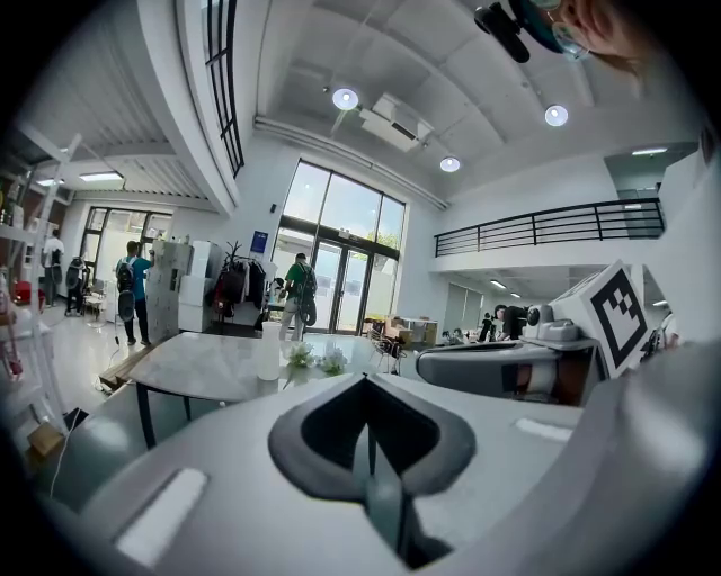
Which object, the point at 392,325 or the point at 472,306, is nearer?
the point at 392,325

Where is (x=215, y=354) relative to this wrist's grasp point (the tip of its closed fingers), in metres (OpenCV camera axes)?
(-0.741, 0.271, 0.555)

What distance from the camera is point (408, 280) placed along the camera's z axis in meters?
4.98

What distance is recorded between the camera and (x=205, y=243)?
2444mm

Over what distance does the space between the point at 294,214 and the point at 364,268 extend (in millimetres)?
2304

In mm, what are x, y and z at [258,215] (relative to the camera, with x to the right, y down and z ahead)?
(-2272, -1644, 3217)

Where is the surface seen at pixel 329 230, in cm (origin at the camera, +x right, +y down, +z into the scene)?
(-84.3, -154.9, 418.7)

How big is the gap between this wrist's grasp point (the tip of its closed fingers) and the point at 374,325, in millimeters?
4492

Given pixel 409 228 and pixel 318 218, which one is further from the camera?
pixel 409 228

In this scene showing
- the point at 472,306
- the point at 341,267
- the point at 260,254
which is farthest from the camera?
the point at 472,306

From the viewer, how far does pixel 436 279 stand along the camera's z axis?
5504 millimetres

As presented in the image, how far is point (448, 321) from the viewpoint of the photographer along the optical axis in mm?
5892

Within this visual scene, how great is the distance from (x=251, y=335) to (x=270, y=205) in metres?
2.83

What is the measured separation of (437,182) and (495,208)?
243.7 centimetres

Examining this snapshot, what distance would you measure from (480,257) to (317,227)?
169.25 inches

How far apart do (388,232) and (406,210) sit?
101.3 centimetres

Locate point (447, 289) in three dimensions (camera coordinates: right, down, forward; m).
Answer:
(3.085, -0.022, 5.789)

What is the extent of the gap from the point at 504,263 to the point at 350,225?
4.03 metres

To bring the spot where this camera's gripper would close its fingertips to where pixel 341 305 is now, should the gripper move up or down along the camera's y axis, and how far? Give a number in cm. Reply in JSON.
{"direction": "down", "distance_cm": 34.7}

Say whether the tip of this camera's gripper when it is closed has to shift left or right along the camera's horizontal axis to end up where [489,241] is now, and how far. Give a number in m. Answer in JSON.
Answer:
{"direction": "right", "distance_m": 3.364}

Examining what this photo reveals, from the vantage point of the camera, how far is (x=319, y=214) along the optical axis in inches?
160.35

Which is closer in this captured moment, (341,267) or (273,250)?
(273,250)

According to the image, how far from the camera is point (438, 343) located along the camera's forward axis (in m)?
5.55

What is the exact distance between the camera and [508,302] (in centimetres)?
527.3

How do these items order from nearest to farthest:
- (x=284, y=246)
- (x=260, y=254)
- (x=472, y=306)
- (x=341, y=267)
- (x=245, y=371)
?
(x=245, y=371)
(x=260, y=254)
(x=284, y=246)
(x=341, y=267)
(x=472, y=306)

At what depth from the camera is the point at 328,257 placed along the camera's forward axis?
4281mm

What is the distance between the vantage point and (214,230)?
279.2 cm
